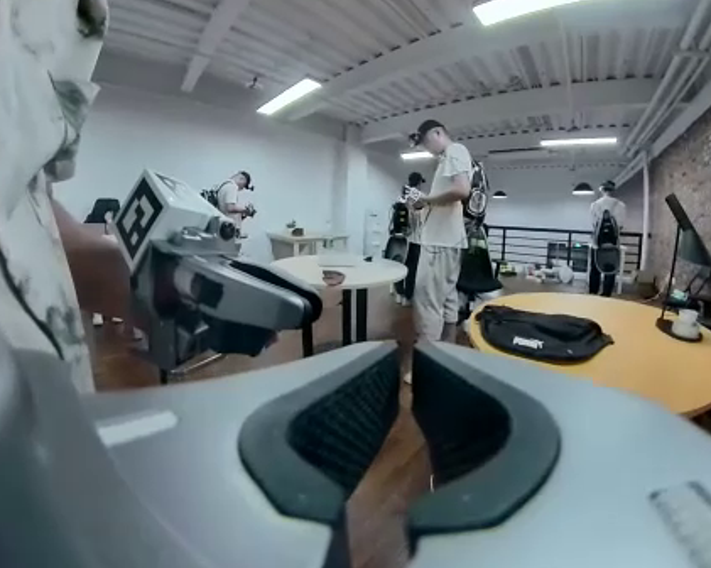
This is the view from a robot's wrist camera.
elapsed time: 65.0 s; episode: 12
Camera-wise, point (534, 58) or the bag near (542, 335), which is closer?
the bag near (542, 335)
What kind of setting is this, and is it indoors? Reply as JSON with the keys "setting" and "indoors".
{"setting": "large open room with tables", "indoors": true}
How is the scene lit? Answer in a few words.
Brightly, by ceiling lights
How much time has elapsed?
The elapsed time is 65.0 seconds.
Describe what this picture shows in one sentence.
Beyond a gripper's dark jaws, several people, some wearing backpacks and caps, stand around a large room with round tables, one of which has a black Puma bag on it.
